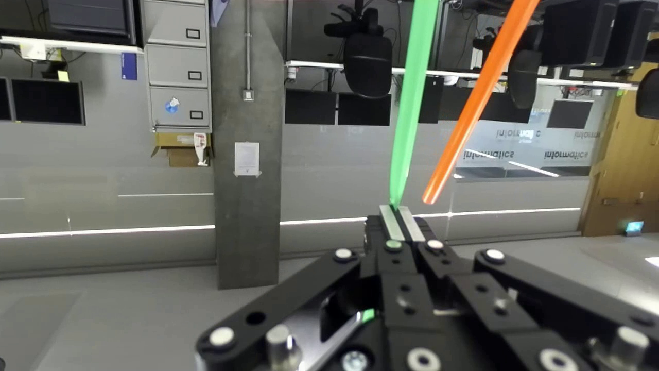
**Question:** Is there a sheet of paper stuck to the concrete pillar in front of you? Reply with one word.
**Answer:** Yes

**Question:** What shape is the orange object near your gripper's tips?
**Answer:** Long, thin and straight

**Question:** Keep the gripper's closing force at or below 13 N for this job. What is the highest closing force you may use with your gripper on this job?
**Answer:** The highest closing force I may use is 13 N.

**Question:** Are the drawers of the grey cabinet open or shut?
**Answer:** The drawers of the grey cabinet are shut.

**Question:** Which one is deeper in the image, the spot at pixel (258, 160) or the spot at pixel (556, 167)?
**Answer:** the spot at pixel (556, 167)

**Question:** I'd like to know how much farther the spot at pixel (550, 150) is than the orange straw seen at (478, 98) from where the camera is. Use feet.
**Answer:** ~15 ft

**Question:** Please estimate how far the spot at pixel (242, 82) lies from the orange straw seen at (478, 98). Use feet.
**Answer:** ~10 ft

